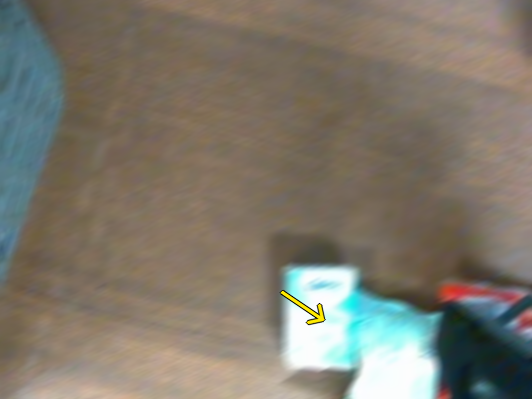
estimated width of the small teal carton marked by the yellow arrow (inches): 2
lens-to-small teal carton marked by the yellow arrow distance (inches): 13
